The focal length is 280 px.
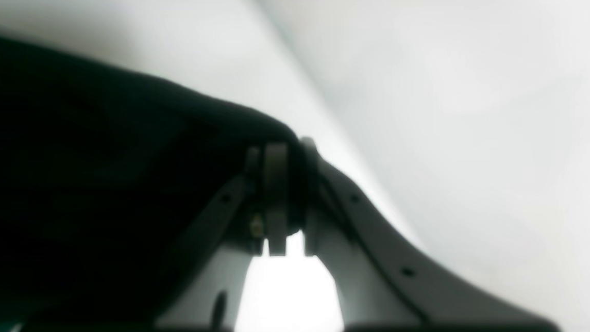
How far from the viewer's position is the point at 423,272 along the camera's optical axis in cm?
5.7

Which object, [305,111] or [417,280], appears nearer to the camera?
[417,280]

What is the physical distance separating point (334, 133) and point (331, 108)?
0.052 meters

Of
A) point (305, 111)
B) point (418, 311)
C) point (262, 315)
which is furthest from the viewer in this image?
point (305, 111)

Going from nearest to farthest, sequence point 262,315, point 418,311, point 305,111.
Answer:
point 418,311 < point 262,315 < point 305,111

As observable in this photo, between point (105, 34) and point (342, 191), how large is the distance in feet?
1.386

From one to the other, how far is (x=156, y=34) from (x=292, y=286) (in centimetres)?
41.6

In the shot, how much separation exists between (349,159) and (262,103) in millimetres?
210

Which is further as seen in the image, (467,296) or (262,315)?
(262,315)

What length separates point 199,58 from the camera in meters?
0.446

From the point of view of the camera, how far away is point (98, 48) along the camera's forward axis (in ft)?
1.169

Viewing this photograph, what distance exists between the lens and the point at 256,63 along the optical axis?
1.685ft

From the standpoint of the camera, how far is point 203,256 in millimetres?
61

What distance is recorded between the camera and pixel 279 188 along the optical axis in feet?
0.331

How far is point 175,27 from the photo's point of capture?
1.415 feet

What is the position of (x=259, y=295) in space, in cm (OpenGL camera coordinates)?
(-4.8, -17.3, -37.2)

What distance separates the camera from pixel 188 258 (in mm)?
61

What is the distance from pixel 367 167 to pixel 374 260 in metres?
0.561

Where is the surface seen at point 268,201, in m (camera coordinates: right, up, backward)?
(-0.009, -0.013, -0.100)

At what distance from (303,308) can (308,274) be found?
48mm

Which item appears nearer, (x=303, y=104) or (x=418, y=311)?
(x=418, y=311)

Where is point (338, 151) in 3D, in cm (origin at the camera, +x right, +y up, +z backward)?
(8.6, 2.9, -56.9)

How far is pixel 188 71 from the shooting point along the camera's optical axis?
0.429 meters
